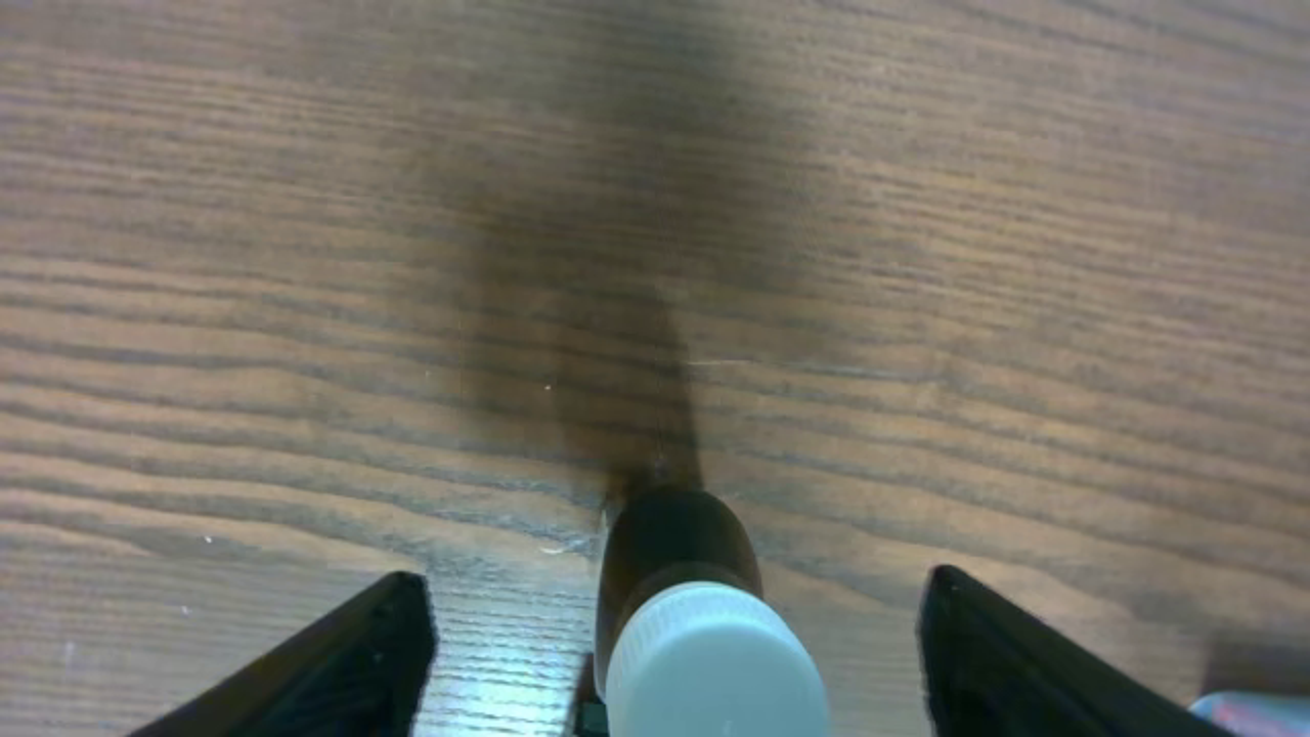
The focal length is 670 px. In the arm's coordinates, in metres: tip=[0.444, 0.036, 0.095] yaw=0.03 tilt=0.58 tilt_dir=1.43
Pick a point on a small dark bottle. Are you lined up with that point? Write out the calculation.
Small dark bottle: pixel (707, 672)
Spot straight below the gripper: (653, 604)
Gap right in the image ≈ 0.006 m
Gap up in the image ≈ -0.006 m
Image right, in the arm's axes = (cos(yaw), sin(yaw)) = (cos(0.03), sin(0.03)) = (1.000, 0.030)
Image up, in the arm's axes = (-sin(yaw), cos(yaw)) = (-0.030, 1.000)
Move = gap right × image right + gap up × image up = 0.006 × (1.000, 0.030) + (-0.006) × (-0.030, 1.000) = (0.006, -0.006) m
Target = tip + move = (0.444, 0.036) + (0.006, -0.006) = (0.450, 0.030) m
Length of the move = √(0.006² + (-0.006)²) = 0.008 m
Lined up (within 0.02 m)? 0.008 < 0.02, so yes
